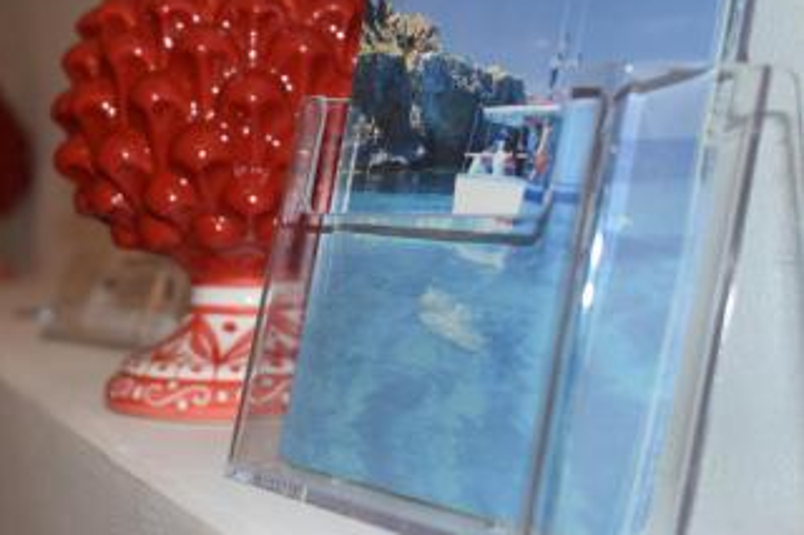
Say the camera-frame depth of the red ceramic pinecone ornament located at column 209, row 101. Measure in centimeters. That's 81.6 cm.
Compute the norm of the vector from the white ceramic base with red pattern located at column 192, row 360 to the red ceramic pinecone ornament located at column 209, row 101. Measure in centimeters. They're about 10.3 cm apart.
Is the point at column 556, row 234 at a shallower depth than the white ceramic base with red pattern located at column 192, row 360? yes
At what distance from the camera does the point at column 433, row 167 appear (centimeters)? Roughly 70.1 cm from the viewpoint.
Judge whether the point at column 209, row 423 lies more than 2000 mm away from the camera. no
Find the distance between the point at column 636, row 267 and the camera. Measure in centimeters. The point at column 636, row 267 sits about 62.8 cm away.
